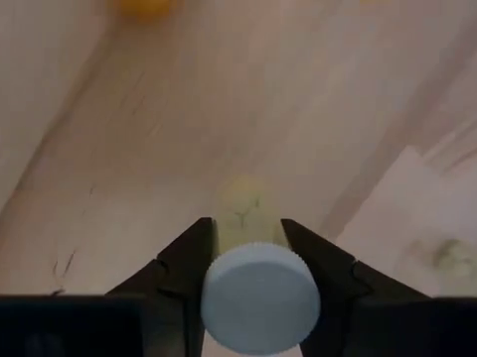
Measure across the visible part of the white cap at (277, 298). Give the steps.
Physical size ≈ 2.5 cm
Edge pixels: (202, 298), (319, 298)
Size in the image = 319 - 202 = 117 px
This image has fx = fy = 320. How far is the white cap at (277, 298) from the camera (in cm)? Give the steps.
Distance = focal length * physical size / size in the image = 320 * 2.5 / 117 = 6.8 cm
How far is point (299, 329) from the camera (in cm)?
7.0
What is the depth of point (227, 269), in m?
0.07
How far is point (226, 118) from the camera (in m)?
0.13
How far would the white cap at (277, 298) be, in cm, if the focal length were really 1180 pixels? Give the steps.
Distance = focal length * physical size / size in the image = 1180 * 2.5 / 117 = 25.2 cm
